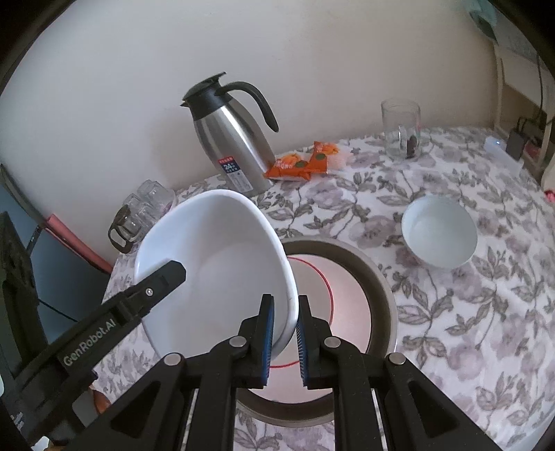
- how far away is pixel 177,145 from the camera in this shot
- roughly 21.2 inches
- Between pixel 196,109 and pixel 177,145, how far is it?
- roughly 10.7 inches
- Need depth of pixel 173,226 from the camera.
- roughly 5.3 inches
